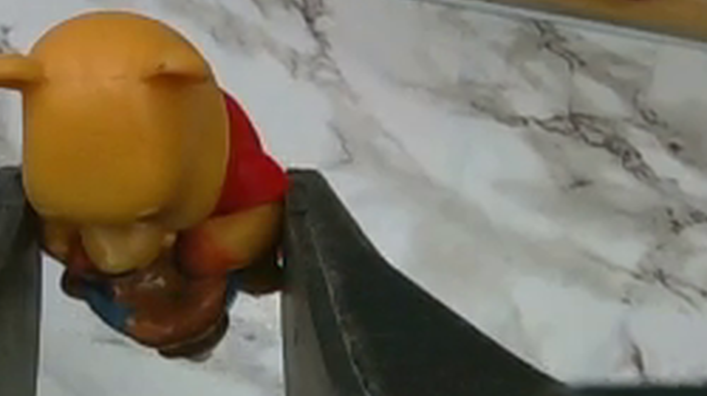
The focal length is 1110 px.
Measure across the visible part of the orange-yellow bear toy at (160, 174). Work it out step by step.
Actual span ≈ 2.7 cm
Edge pixels: (43, 231), (252, 131)
Span in the image = √((252 − 43)² + (231 − 131)²) = 232 px
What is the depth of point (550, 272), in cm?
38.8
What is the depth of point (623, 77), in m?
0.412
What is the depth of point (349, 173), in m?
0.418
